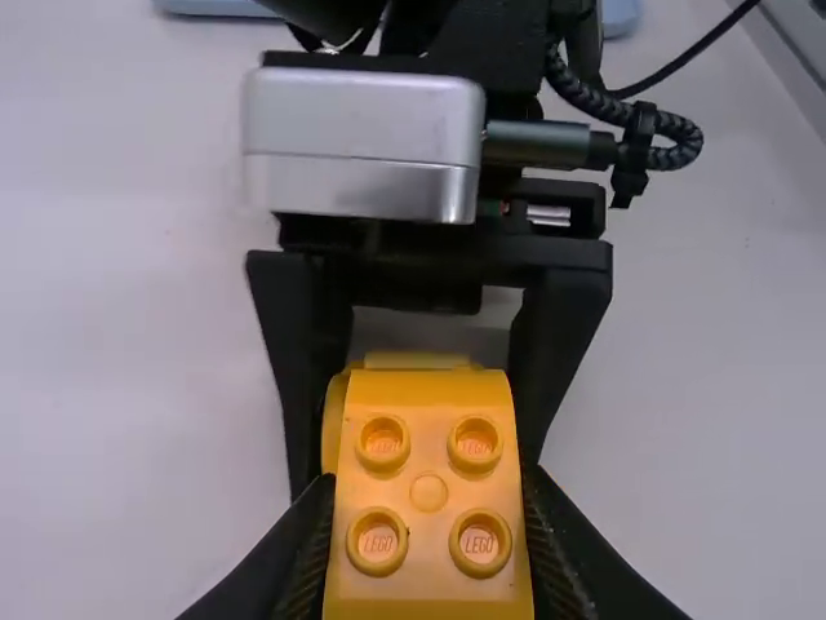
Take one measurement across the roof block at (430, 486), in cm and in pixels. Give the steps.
True size ~ 3.2 cm
Opposite edges: (334, 486), (522, 486)
Apparent size = 522 - 334 = 188 px
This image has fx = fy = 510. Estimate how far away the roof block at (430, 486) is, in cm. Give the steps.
Distance = focal length * true size / apparent size = 510 * 3.2 / 188 = 8.7 cm
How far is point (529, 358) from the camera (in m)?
0.142
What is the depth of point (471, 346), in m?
0.205
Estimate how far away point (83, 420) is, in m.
0.180
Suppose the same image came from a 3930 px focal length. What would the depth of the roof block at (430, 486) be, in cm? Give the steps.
Distance = focal length * true size / apparent size = 3930 * 3.2 / 188 = 66.9 cm
